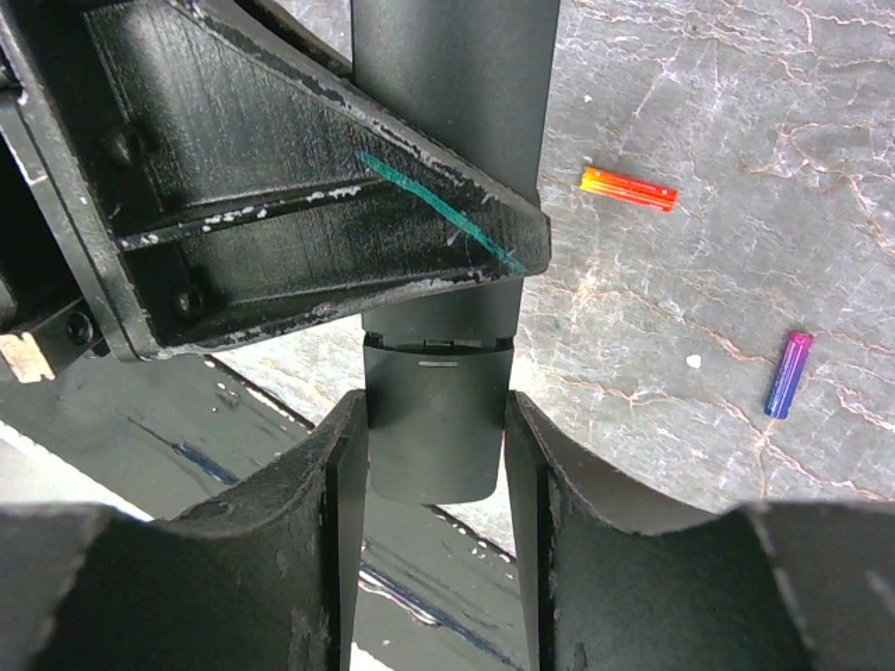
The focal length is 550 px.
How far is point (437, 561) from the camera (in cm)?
32.2
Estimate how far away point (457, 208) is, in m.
0.106
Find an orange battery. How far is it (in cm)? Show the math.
Pixel: (602, 182)
Edges: (582, 177), (674, 201)
Size in the image = sqrt((674 - 582)^2 + (201 - 177)^2) = 95 px
True size: about 4.2 cm
Depth = focal length * true size / size in the image = 550 * 4.2 / 95 = 24.3 cm
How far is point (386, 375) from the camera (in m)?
0.137
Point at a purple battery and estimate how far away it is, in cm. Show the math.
Pixel: (781, 394)
Edges: (773, 417), (802, 333)
Size in the image = sqrt((802 - 773)^2 + (417 - 333)^2) = 89 px
True size: about 4.3 cm
Depth = focal length * true size / size in the image = 550 * 4.3 / 89 = 26.6 cm
